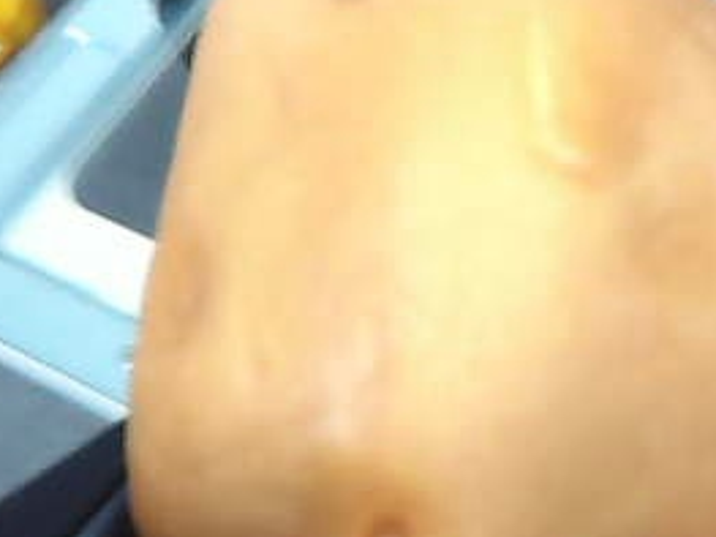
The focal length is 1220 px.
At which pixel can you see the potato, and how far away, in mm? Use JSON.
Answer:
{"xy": [475, 323], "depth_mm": 79}

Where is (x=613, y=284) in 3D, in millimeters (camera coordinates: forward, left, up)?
(82, -17, -1)

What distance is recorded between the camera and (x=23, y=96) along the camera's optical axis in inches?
13.18

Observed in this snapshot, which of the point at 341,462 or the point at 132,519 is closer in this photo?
the point at 341,462

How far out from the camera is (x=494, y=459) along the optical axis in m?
0.079

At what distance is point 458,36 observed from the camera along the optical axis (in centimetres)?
8.4

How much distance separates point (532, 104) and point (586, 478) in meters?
0.025

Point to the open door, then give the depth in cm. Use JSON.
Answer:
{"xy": [28, 227], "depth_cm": 31.1}

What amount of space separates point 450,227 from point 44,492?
0.046 meters

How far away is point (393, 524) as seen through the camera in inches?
3.13

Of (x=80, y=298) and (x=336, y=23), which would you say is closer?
(x=336, y=23)

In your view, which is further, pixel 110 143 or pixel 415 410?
pixel 110 143

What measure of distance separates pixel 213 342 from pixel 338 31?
0.024m

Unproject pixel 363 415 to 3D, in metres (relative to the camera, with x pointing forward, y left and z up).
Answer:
(0.079, 0.000, -0.009)

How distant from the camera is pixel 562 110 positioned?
0.268 ft

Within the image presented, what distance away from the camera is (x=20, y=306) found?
0.297m

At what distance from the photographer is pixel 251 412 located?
8.3 centimetres

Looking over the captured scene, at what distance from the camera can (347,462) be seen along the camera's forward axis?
0.261ft
